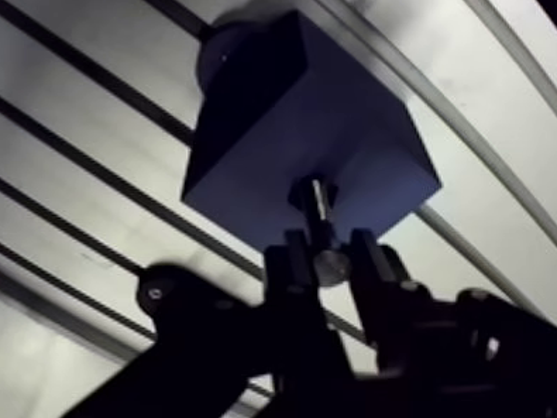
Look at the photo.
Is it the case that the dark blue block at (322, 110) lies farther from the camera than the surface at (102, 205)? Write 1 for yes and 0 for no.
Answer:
0
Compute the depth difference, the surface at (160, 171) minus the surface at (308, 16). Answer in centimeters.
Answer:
5
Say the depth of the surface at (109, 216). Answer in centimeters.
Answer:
30
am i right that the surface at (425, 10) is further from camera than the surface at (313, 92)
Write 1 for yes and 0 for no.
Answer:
1
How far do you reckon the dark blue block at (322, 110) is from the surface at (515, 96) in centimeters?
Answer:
13
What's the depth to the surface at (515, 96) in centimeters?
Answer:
26
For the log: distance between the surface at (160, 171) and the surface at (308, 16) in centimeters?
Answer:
11
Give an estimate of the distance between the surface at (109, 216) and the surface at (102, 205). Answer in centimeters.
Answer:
1
